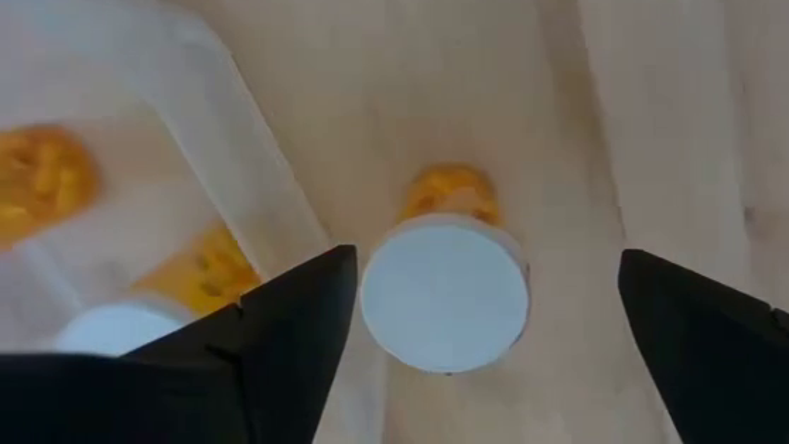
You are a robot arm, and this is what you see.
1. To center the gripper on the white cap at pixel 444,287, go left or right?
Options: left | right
left
